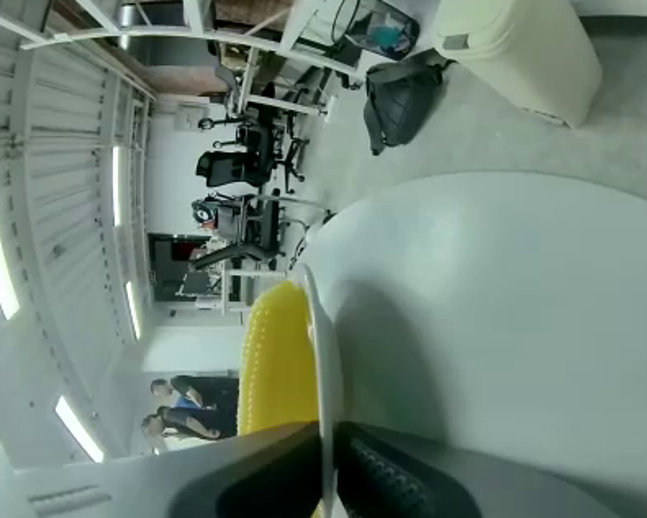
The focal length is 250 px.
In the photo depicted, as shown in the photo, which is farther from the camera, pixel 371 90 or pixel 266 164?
pixel 266 164

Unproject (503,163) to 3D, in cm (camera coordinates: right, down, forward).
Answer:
(52.1, -30.3, 62.5)

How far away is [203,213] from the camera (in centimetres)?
283.2

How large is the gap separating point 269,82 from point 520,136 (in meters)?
2.719

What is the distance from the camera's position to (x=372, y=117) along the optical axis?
3.697ft

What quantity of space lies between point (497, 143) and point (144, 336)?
18.485 feet

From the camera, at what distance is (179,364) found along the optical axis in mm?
3866

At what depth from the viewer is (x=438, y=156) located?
87.6cm

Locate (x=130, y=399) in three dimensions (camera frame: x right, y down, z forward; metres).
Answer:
(-3.502, 2.321, 3.323)

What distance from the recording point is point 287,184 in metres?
2.701

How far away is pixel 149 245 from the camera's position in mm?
4631

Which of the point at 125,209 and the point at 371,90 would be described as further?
the point at 125,209

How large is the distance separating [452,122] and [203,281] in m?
3.130

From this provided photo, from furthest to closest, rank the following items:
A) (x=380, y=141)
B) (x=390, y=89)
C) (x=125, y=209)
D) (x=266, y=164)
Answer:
(x=125, y=209) → (x=266, y=164) → (x=380, y=141) → (x=390, y=89)

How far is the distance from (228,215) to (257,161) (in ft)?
2.330

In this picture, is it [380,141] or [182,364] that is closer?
[380,141]

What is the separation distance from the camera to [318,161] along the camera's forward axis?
81.83 inches

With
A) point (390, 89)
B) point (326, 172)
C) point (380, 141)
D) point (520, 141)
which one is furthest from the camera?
point (326, 172)

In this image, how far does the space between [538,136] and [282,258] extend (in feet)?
9.099

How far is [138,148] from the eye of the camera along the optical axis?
3.813 meters

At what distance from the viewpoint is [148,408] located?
3401 mm

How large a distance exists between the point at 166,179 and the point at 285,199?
13.108 feet

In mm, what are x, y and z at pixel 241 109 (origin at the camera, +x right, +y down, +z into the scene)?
(-810, -1511, 2311)
